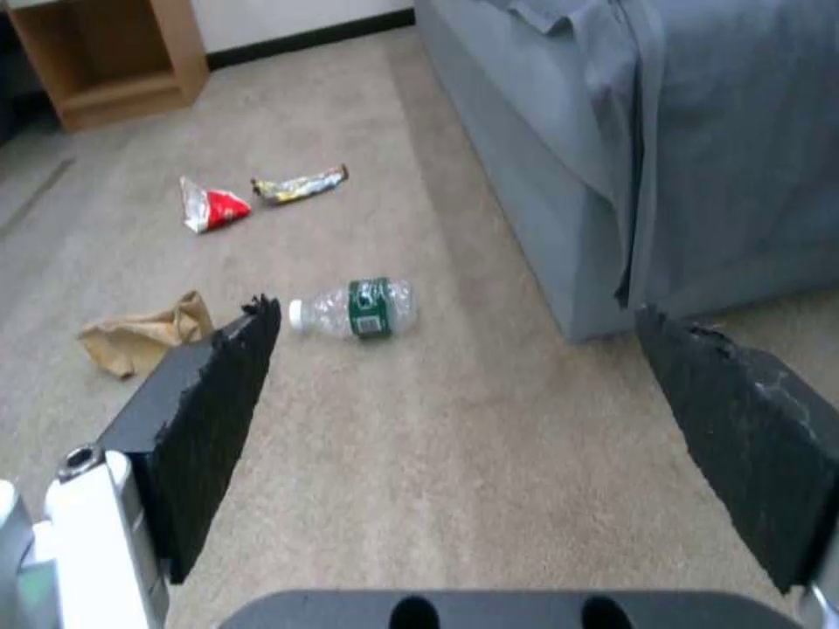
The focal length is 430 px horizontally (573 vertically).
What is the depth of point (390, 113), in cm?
113.9
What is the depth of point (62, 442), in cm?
56.0
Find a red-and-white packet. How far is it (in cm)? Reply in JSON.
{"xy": [210, 204], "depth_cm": 84.5}
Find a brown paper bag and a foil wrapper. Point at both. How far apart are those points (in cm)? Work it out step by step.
Brown paper bag: at (144, 333), depth ~ 60.3 cm
Foil wrapper: at (299, 184), depth ~ 91.6 cm
Difference in the image plane ~ 26.5 cm
Depth difference = 91.6 - 60.3 = 31.3 cm
Total distance = sqrt(difference in the image plane**2 + depth difference**2) = sqrt(26.5**2 + 31.3**2) = 41.0 cm
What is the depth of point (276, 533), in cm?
44.4
